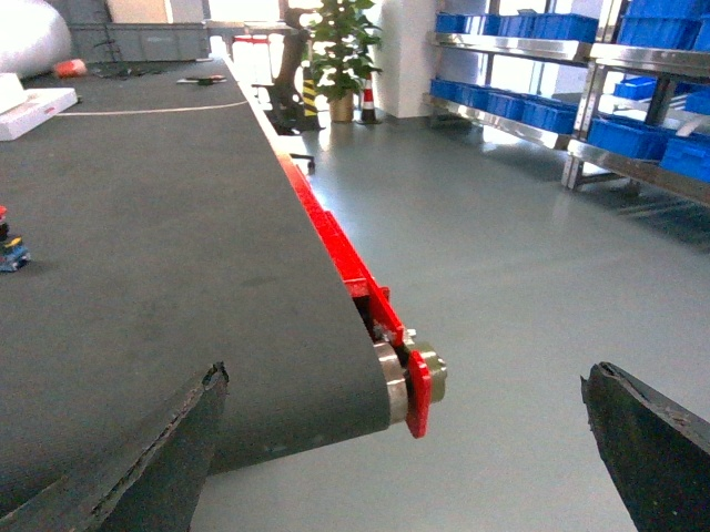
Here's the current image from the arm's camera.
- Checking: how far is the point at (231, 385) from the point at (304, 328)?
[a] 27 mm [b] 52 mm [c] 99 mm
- [c] 99 mm
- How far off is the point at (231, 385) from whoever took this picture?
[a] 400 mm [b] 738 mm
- [a] 400 mm
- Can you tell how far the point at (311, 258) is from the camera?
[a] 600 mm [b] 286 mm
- [a] 600 mm
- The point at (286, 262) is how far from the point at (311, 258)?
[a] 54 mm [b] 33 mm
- [b] 33 mm
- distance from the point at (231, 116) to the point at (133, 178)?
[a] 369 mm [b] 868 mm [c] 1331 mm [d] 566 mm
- [d] 566 mm
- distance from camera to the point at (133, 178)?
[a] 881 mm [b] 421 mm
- [a] 881 mm
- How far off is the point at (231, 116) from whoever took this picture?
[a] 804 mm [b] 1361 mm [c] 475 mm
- [b] 1361 mm
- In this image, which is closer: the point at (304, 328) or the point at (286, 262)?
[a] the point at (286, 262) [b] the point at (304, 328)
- [b] the point at (304, 328)
